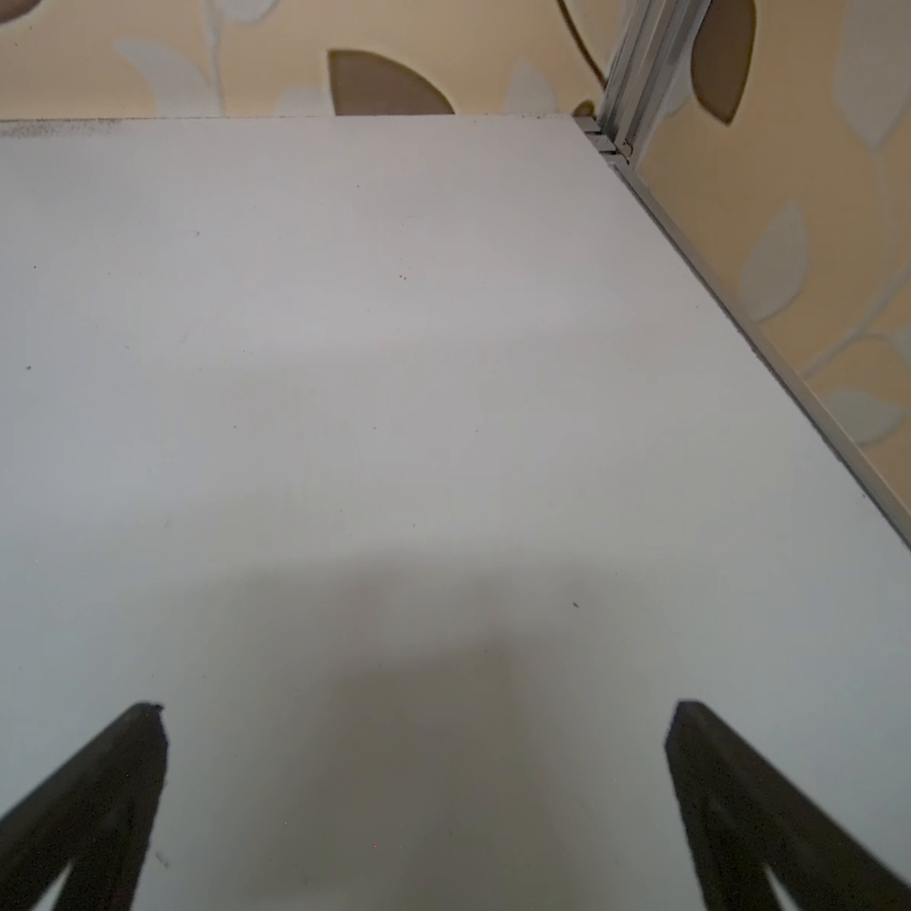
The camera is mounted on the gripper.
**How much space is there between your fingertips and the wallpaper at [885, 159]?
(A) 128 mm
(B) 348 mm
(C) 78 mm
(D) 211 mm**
(B) 348 mm

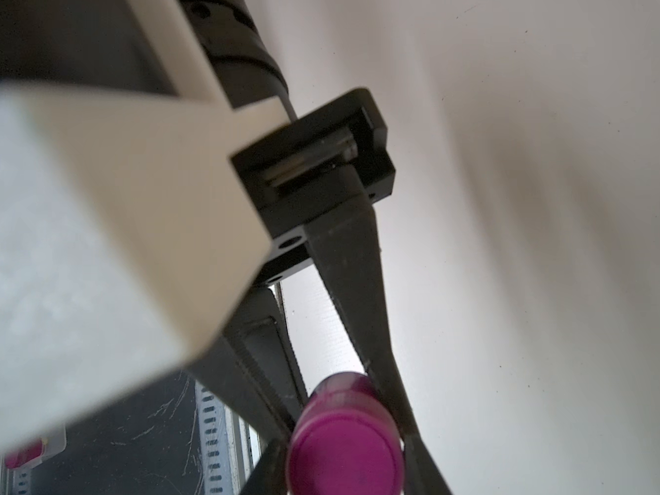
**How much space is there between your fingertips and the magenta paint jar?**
13 mm

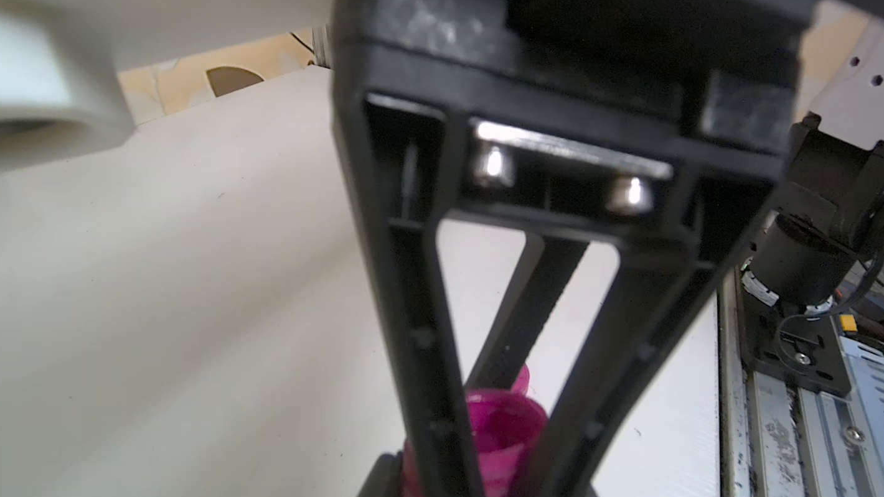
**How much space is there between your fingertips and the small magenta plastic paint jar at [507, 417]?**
17 mm

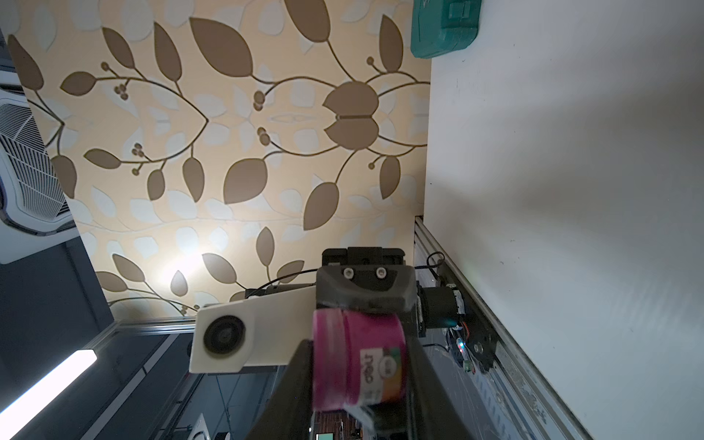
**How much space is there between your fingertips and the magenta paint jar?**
12 mm

